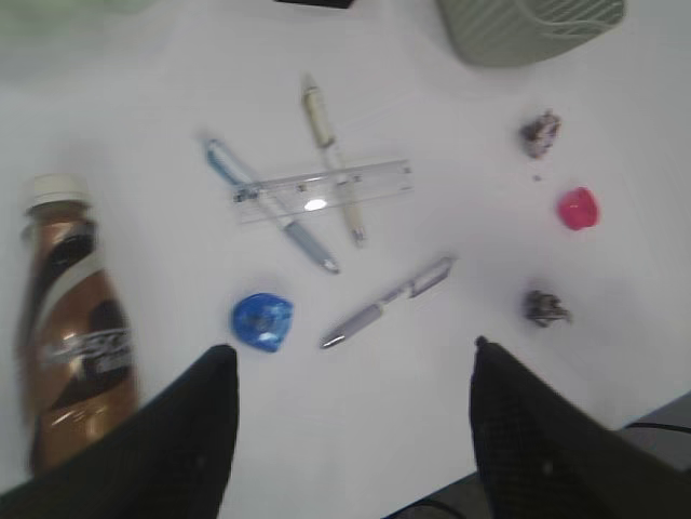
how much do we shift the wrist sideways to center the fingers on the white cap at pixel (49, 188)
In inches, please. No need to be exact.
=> Roughly 7 in to the left.
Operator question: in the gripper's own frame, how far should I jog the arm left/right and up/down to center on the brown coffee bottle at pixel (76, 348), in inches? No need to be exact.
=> Shift 6 in to the left and 3 in down.
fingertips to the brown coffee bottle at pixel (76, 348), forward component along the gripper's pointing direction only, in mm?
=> 138 mm from the fingertips.
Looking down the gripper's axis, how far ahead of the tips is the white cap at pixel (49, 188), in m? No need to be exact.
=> Something like 0.19 m.
